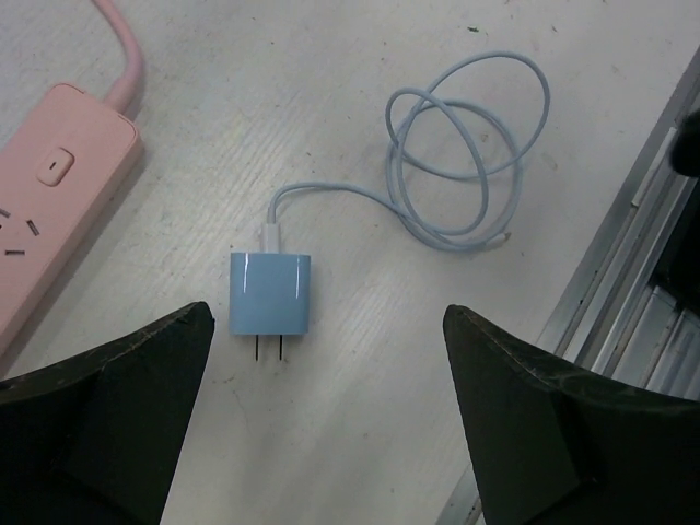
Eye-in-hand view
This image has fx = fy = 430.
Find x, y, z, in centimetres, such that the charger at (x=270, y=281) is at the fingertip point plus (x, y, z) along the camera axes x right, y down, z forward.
(-3.1, -0.9, 7.0)

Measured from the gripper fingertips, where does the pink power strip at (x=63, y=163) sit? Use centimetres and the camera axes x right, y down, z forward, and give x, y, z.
(-12.4, -6.5, 4.8)

